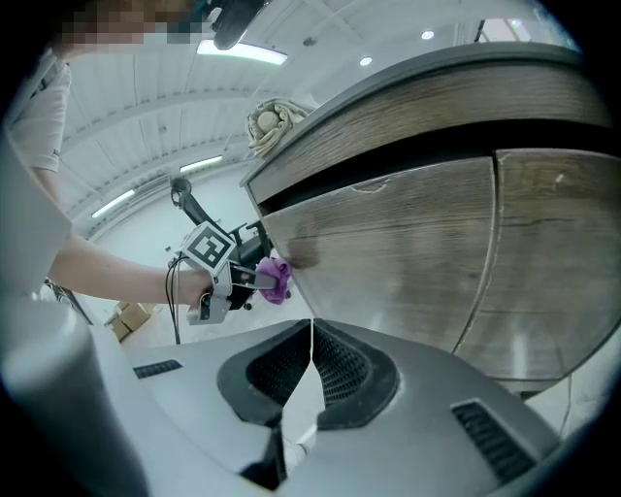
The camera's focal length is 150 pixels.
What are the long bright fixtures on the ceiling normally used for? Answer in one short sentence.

They are normally used to light up the room.

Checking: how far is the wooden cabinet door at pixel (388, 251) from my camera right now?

Approximately 18.1 cm

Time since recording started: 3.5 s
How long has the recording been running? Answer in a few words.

3.5 seconds

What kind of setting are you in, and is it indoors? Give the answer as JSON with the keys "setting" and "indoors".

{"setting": "large room with a white ceiling", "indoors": true}

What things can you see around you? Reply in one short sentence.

I can see a wooden cabinet, a person holding a gripper device with a purple item, a rolled-up beige bundle, cardboard boxes and ceiling lights.

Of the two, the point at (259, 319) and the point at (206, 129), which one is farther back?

The point at (206, 129)

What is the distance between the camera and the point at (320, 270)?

Approximately 29.4 cm

